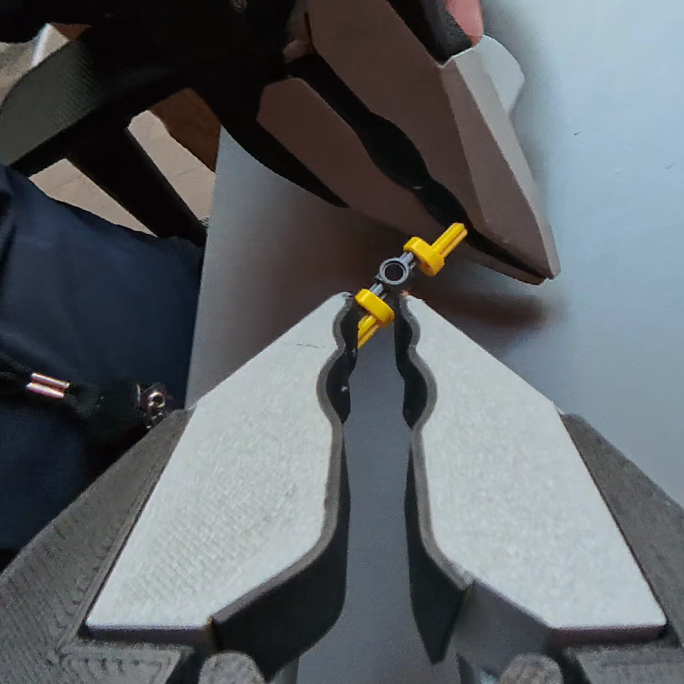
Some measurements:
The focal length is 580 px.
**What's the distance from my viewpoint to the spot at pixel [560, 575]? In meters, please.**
Somewhere near 0.067 meters.

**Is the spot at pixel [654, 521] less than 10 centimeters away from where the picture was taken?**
Yes.

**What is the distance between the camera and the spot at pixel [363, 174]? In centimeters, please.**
The spot at pixel [363, 174] sits about 17.4 centimeters away.

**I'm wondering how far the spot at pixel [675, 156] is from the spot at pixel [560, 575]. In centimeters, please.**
My estimate is 14.9 centimeters.

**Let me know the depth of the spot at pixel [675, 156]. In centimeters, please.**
Roughly 16.8 centimeters from the viewpoint.

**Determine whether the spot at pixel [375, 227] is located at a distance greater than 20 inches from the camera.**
No.

